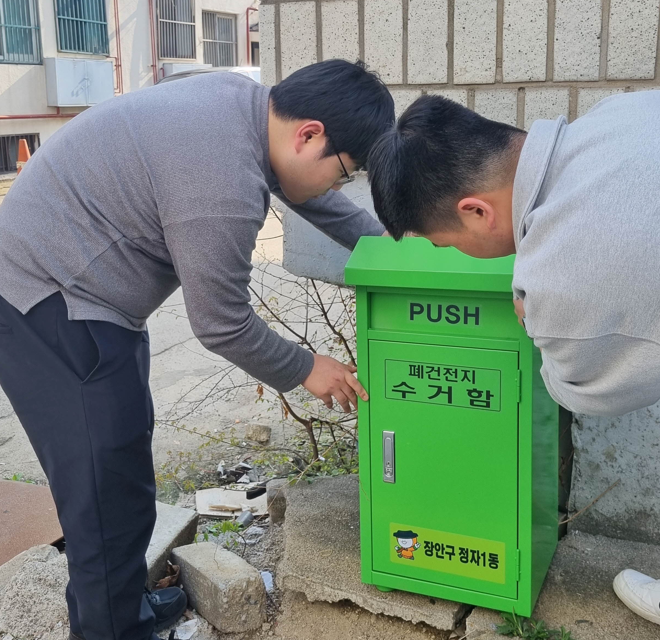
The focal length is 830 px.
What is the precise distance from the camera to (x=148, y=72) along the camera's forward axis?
55.8 feet

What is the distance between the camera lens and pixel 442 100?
5.32 ft

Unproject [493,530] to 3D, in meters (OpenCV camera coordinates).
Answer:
(0.42, 0.55, 2.13)

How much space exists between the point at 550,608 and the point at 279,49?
2123 millimetres

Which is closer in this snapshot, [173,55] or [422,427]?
[422,427]

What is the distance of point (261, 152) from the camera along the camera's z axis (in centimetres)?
194

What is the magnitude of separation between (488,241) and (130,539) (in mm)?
1182

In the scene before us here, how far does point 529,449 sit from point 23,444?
286 cm

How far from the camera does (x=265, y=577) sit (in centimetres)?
275

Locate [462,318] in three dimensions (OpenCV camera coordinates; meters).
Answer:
(0.33, 0.00, 2.02)

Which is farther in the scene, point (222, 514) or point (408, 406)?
point (222, 514)

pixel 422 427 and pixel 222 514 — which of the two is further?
pixel 222 514

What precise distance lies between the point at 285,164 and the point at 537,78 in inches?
43.8

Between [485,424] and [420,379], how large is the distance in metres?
0.20

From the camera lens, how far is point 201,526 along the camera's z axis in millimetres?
3161

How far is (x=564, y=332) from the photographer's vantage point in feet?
4.44

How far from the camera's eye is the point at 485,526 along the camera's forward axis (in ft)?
7.00

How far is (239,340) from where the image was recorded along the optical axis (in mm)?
1971

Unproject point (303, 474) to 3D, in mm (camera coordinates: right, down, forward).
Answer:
(-99, 583, 3107)

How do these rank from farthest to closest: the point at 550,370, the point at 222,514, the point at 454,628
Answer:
the point at 222,514, the point at 454,628, the point at 550,370

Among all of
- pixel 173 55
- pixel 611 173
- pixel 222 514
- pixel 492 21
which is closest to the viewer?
pixel 611 173

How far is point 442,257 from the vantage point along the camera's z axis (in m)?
2.03

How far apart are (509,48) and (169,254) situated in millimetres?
1401
